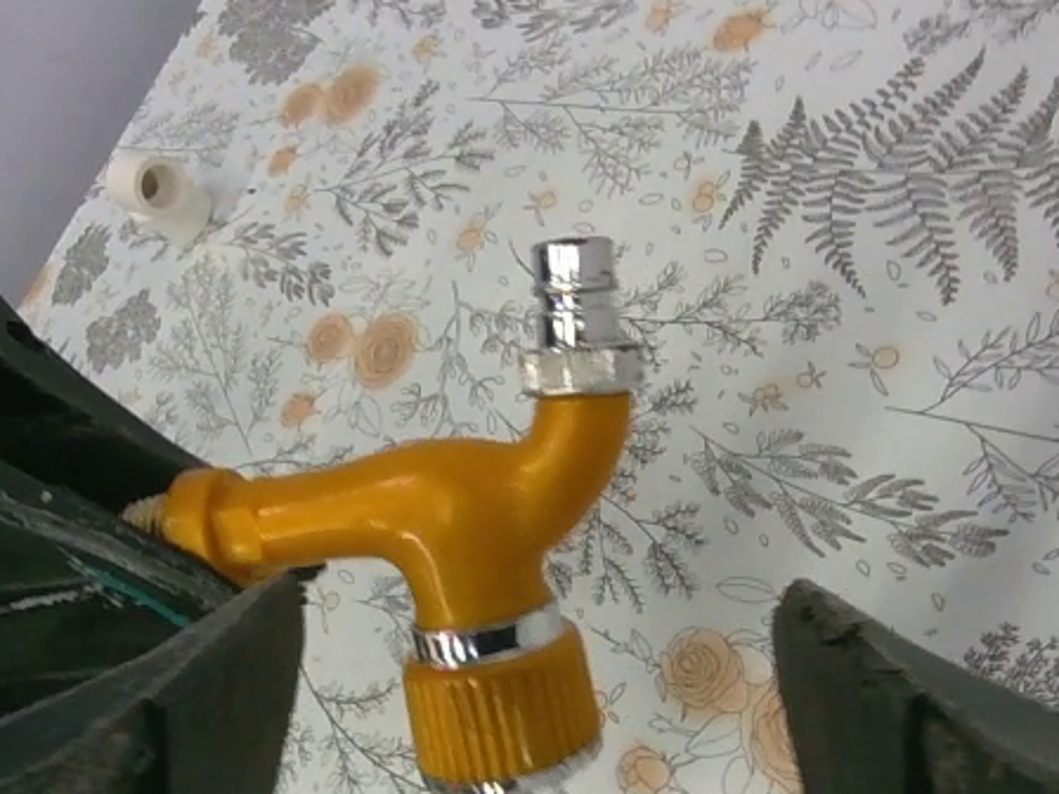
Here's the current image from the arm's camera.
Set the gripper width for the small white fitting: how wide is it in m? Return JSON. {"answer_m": 0.038}
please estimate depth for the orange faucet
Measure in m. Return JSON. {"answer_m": 0.172}
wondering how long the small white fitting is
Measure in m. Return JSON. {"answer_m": 0.061}
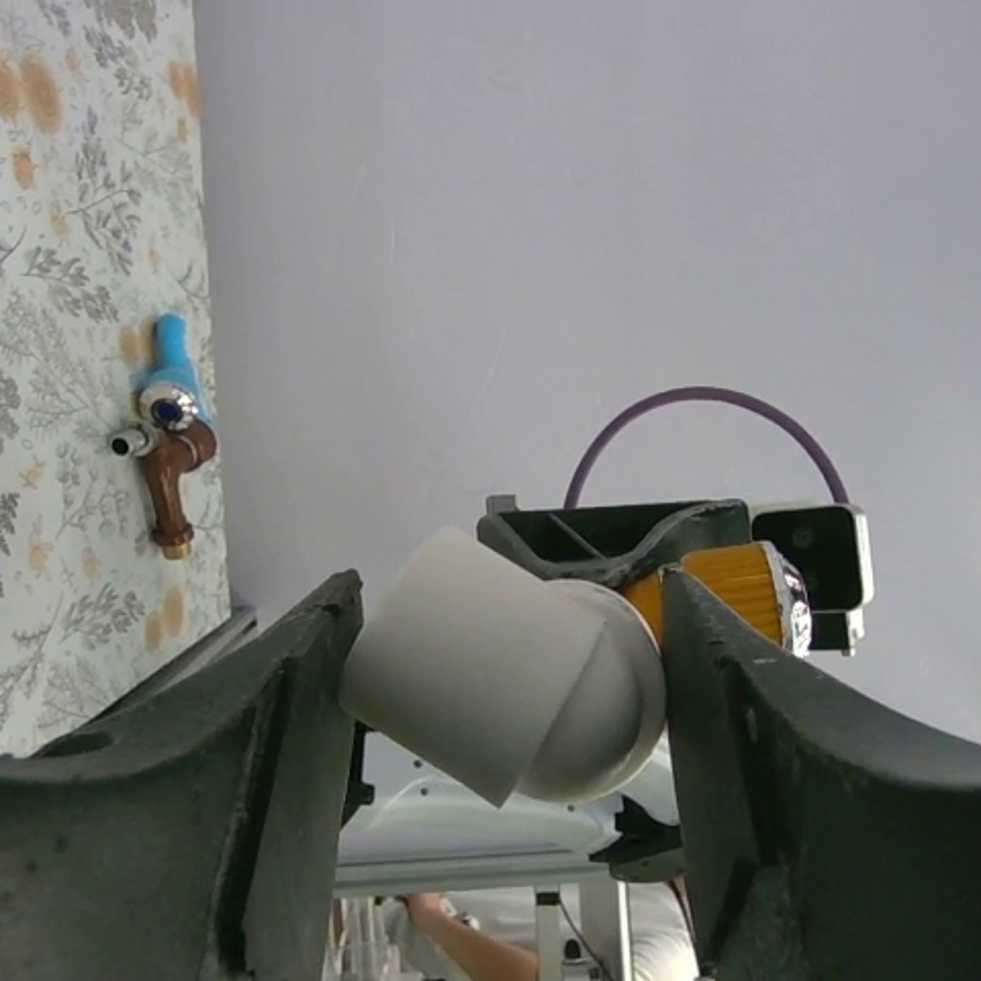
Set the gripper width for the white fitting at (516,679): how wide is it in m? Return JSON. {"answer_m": 0.036}
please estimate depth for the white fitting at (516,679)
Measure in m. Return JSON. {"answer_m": 0.124}
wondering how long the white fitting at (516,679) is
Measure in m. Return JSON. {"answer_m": 0.051}
